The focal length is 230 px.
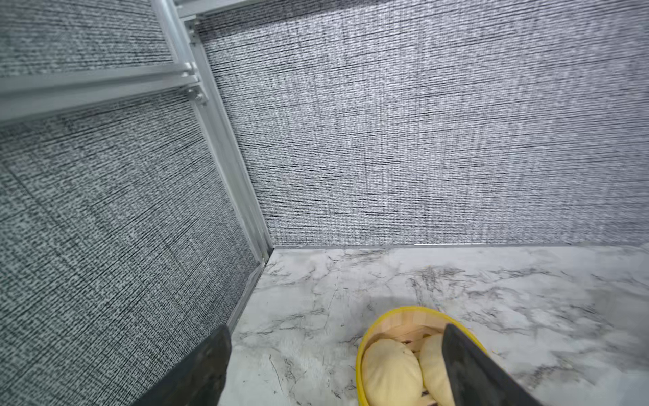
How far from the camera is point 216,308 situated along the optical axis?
0.445 m

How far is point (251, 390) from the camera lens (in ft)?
1.066

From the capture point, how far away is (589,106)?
371mm

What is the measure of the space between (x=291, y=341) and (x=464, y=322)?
10.84 inches

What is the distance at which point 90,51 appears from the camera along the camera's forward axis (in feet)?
0.916

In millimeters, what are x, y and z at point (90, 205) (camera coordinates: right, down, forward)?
(-298, -1, 280)

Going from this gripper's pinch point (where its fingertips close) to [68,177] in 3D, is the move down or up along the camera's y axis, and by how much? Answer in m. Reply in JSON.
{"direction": "up", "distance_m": 0.082}

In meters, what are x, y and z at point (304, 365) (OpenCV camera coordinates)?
(-0.041, 0.223, 0.339)

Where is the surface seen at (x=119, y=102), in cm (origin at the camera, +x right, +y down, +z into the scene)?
(-29.4, -13.5, 31.3)

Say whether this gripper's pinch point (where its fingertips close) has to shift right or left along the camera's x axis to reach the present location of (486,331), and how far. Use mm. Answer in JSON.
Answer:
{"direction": "right", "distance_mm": 231}

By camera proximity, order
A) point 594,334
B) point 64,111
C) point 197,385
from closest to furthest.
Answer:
point 197,385 < point 64,111 < point 594,334

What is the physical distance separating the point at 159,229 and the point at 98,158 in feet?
0.395

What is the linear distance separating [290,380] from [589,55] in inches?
24.84

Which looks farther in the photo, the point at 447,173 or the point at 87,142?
the point at 447,173

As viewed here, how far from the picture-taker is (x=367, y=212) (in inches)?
21.78

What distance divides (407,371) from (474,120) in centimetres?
40.4

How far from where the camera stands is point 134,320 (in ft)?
1.055

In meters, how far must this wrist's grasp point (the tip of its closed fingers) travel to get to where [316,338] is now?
0.314

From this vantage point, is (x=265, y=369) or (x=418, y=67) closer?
(x=265, y=369)

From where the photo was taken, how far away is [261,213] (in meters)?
0.595

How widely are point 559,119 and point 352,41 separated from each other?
0.378m

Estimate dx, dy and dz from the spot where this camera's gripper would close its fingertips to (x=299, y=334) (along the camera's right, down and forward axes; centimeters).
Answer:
(-5.3, 14.9, 28.2)

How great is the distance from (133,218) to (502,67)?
0.615m

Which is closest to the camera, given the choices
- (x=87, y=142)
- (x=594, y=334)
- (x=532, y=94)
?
(x=87, y=142)

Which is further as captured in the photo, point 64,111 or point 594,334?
point 594,334

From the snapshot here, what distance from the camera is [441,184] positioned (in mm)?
487

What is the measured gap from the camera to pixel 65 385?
0.252m
